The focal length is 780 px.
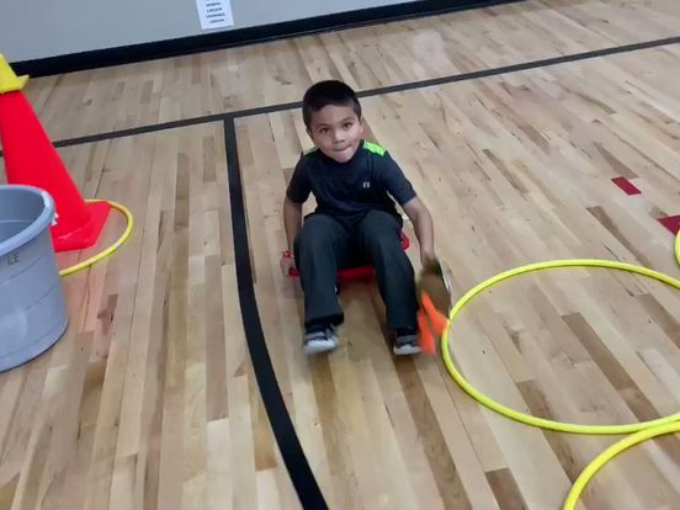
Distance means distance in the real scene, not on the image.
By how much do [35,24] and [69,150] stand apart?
1.52 meters

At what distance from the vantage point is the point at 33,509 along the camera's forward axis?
1.60 meters

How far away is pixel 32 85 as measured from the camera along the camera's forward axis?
14.7ft

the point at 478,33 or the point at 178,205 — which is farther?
the point at 478,33

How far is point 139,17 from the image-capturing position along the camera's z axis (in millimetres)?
4627

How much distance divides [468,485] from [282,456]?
15.5 inches

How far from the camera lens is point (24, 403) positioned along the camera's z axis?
1887 mm

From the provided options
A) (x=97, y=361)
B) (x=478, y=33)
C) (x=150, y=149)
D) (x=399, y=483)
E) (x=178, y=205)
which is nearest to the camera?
(x=399, y=483)

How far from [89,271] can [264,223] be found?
1.85 ft

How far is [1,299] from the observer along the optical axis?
1.88 meters

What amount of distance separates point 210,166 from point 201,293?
98 centimetres

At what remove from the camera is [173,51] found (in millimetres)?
4719

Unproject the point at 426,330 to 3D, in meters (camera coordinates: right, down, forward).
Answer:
(0.21, 0.18, 1.83)

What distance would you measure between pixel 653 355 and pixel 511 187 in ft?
3.16

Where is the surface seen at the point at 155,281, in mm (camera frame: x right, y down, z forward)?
(-543, 78, 2327)

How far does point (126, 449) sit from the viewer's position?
5.62ft

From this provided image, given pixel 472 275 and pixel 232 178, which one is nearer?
pixel 472 275

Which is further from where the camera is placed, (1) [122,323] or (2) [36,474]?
(1) [122,323]

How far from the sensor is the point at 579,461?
151 centimetres

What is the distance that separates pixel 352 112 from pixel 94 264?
1.05m

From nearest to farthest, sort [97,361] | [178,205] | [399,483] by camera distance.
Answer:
[399,483]
[97,361]
[178,205]

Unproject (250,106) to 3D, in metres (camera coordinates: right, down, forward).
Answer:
(-0.42, -0.71, 3.72)

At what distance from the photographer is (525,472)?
4.93ft
